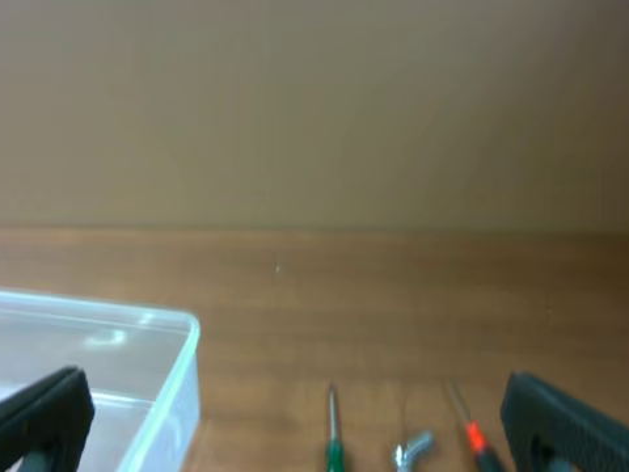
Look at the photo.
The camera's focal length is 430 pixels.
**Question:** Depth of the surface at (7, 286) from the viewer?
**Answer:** The depth is 0.500 m.

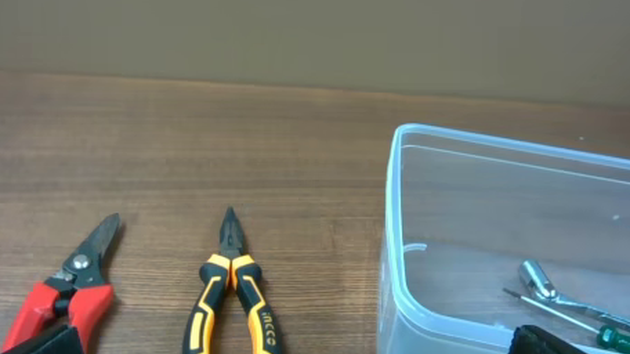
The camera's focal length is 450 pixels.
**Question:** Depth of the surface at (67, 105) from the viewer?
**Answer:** The depth is 0.503 m.

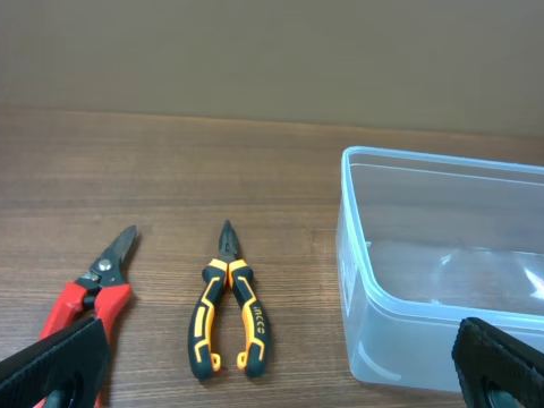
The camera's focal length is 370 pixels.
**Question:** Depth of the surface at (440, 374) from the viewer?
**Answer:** The depth is 0.232 m.

